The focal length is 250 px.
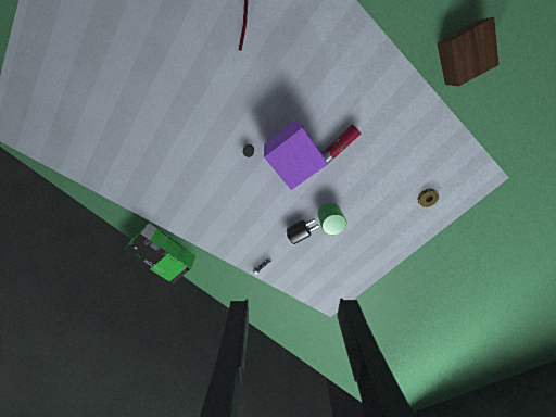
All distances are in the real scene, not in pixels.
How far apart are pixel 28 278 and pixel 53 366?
6.34 inches

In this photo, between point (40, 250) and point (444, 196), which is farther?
point (40, 250)

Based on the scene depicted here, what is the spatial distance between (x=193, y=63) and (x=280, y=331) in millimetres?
531

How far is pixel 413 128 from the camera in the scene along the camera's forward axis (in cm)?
35.6

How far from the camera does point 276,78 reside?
1.044 ft

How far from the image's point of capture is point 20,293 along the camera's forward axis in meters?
0.434

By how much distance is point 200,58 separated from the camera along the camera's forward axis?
0.304 m

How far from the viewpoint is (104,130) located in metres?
0.340

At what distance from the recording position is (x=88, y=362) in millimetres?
454

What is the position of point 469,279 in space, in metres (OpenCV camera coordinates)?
(0.385, 0.143, 0.509)

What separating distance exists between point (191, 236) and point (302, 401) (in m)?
0.773

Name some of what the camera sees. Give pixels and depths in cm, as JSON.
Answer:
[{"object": "battery", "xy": [341, 143], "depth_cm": 34.4}, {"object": "plug", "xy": [300, 231], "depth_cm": 40.3}, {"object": "block", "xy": [469, 52], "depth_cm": 28.9}, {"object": "box", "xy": [160, 253], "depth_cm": 40.4}, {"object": "bolt", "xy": [261, 266], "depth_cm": 45.7}, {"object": "cube", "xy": [293, 154], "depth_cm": 30.8}]

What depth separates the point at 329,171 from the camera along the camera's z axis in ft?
1.253

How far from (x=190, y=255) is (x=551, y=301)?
76.5 centimetres

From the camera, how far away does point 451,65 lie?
0.302 meters

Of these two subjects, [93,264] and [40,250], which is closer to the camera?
[40,250]

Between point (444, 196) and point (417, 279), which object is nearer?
point (444, 196)

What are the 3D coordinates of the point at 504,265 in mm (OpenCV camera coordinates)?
(441, 111, 493)
